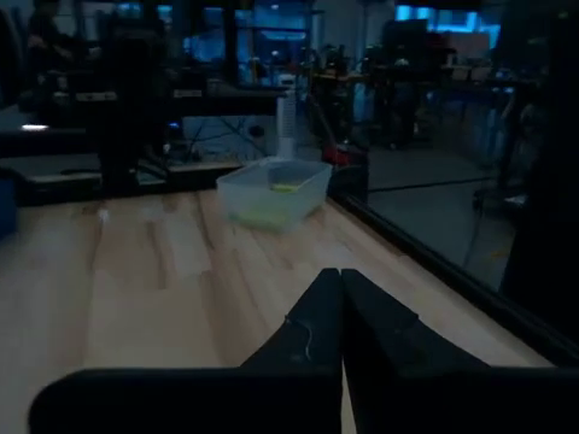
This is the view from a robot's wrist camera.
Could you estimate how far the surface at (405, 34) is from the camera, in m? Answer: 4.06 meters
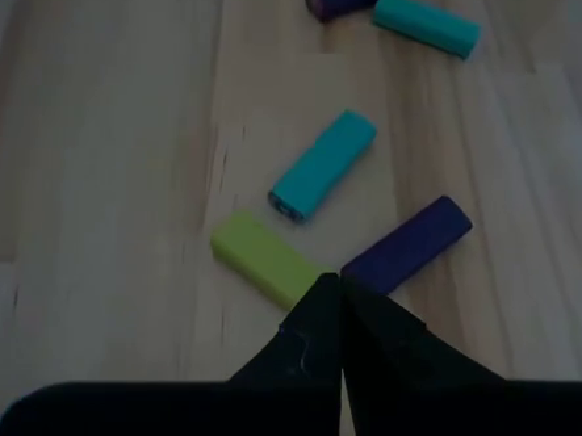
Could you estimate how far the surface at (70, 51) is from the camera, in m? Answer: 0.28 meters
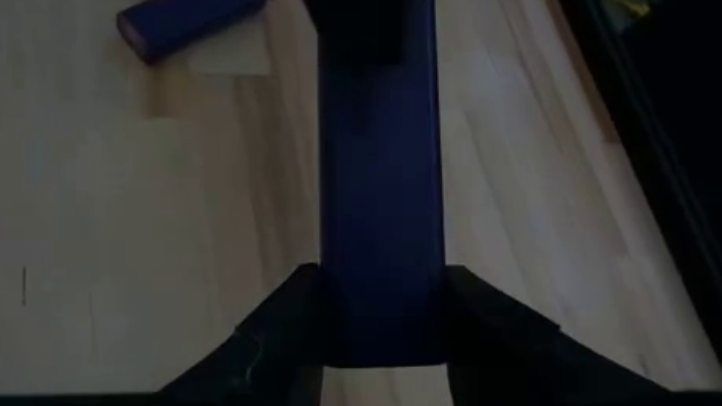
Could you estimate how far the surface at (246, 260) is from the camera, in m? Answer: 0.22 meters
